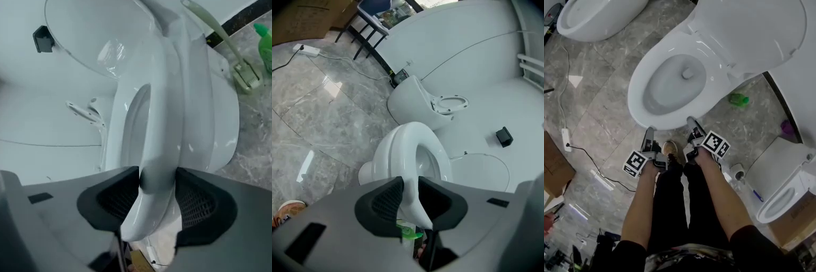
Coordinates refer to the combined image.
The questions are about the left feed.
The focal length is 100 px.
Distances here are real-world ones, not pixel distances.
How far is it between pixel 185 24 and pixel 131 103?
0.269m

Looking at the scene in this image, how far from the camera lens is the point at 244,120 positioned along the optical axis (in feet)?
0.903

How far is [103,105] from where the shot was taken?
2.712 feet

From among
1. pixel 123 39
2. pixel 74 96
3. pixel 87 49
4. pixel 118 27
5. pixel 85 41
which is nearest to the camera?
pixel 118 27

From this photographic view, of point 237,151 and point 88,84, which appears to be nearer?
point 237,151

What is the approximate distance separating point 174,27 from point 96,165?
171.3 centimetres

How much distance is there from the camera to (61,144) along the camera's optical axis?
4.609ft

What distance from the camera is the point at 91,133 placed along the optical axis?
158.3cm

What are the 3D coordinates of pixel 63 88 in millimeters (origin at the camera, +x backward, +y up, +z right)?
(-1153, 564, -969)

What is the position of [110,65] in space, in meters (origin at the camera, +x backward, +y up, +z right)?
(-0.349, 0.266, -0.112)

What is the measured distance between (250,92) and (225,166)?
0.333 meters

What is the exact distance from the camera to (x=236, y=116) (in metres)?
0.298

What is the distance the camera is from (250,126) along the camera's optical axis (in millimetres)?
254

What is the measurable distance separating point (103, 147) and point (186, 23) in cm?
116.6

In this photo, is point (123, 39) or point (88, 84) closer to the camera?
point (123, 39)

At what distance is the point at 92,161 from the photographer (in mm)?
1549

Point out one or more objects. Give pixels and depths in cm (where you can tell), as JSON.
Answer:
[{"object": "long-handled brush", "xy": [241, 75], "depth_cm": 21.0}, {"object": "seat", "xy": [161, 117]}, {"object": "green bottle", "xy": [270, 50]}]

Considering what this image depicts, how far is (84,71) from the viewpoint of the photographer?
32.48 inches
